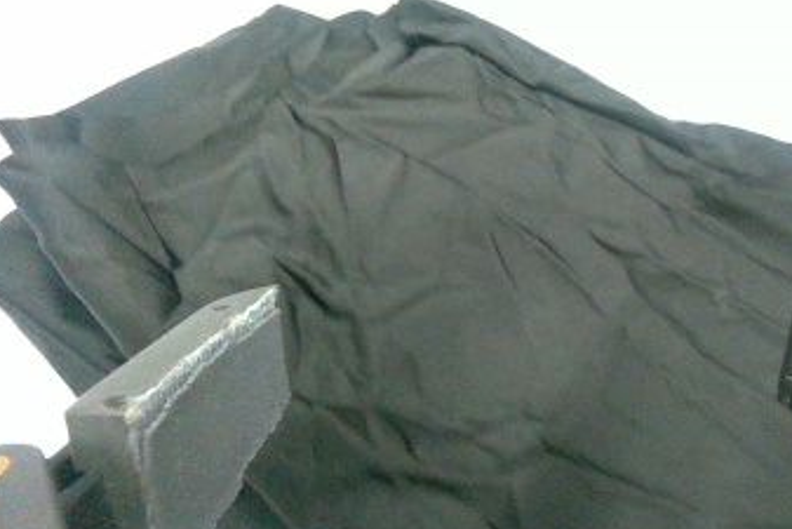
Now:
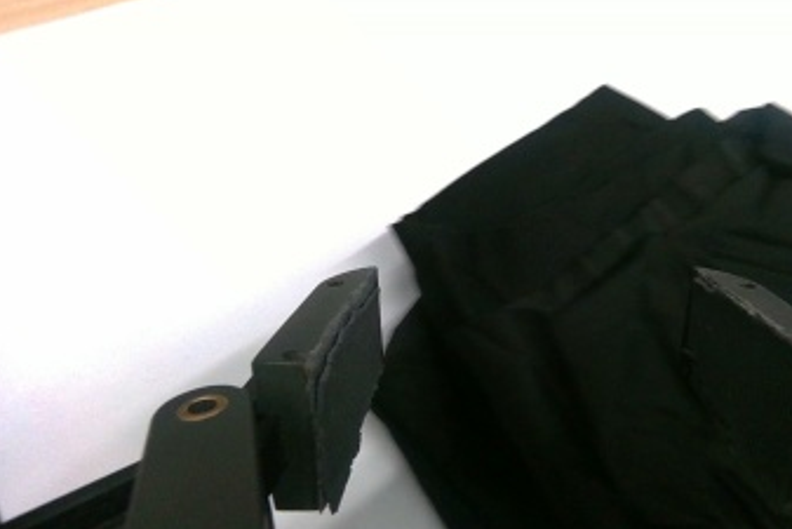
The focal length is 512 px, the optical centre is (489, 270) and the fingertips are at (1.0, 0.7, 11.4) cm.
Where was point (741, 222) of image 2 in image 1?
[374, 84]
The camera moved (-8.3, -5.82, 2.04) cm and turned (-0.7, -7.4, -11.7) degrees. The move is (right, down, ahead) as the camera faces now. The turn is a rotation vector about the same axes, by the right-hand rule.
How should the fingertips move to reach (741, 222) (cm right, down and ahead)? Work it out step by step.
Same point in image 1: (374, 84)
Lens distortion: small
Without the rotation = (374, 84) rotated by (0.7, 7.4, 11.7) degrees = (481, 67)
Disparity in x = 481 - 741 = -260 px
Pixels from centre = 481 - 489 = -8 px
Depth = (focal length × move right - pixels from centre × move ahead) / disparity = (512 × (-8.3) - (-8) × 2.04) / (-260) = (-4249.6 - (-16.32)) / (-260) = -4233.28 / (-260) = 16.3 cm
Right of the camera = (x - centre x) × depth / focal length = (741 - 489) × 16.3 / 512 = 8.0 cm
Down from the camera = (y - centre y) × depth / focal length = (222 - 270) × 16.3 / 512 = -1.5 cm
From the fingertips = (right, down, depth) - fingertips = (8.0, -1.5, 16.3) - (1.0, 0.7, 11.4) = (7.0, -2.2, 4.9) cm
Would closing now pinch that exact spot? no
